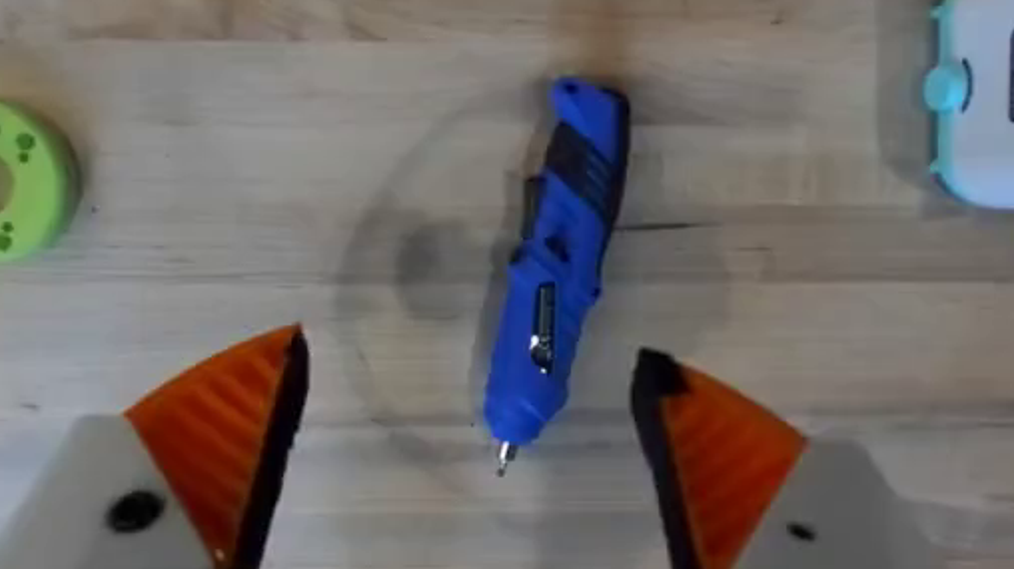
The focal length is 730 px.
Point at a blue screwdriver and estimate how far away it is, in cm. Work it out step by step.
Location: (577, 184)
Endpoints: (510, 270), (599, 290)
Size in the image = √((599 − 510)² + (290 − 270)²) = 91 px
Actual size ≈ 5.1 cm
Distance = focal length × actual size ÷ size in the image = 730 × 5.1 ÷ 91 = 40.9 cm
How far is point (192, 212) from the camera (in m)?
0.422
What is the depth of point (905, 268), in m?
0.438
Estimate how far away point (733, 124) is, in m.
0.420
